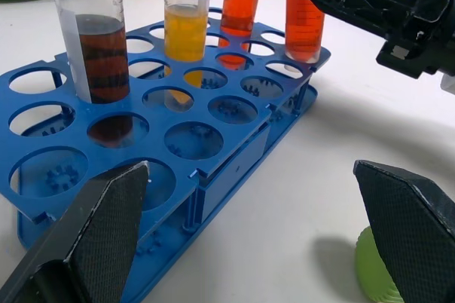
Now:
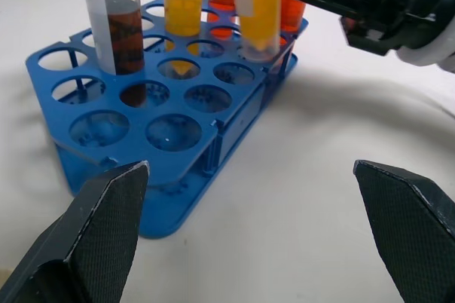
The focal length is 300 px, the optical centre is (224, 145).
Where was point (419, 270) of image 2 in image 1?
on the gripper
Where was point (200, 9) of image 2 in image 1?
[204, 33]
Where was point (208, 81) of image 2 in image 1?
[199, 118]
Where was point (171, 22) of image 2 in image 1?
[170, 46]
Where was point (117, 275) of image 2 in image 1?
on the gripper
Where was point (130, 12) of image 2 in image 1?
[111, 32]
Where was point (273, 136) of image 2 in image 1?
[276, 186]
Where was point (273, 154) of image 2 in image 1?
[273, 210]
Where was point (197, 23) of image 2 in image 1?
[201, 49]
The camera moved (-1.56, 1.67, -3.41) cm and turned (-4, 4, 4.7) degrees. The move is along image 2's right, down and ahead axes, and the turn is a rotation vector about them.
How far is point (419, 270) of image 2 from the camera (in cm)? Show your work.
In image 1: it moves with the camera, so can't triangulate
Estimated depth ≈ 6.9 cm
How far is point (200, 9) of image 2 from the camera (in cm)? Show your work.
In image 1: (204, 33)
Lens distortion: small
Without the rotation = (204, 33) rotated by (4, -4, -4.7) degrees = (172, 10)
Disparity in x = 172 - 200 = -28 px
Pixels from centre = 172 - 224 = -52 px
Depth = (focal length × move right - pixels from centre × move ahead) / disparity = (300 × (-1.56) - (-52) × (-3.41)) / (-28) = (-468 - 177.32) / (-28) = -645.32 / (-28) = 23.0 cm
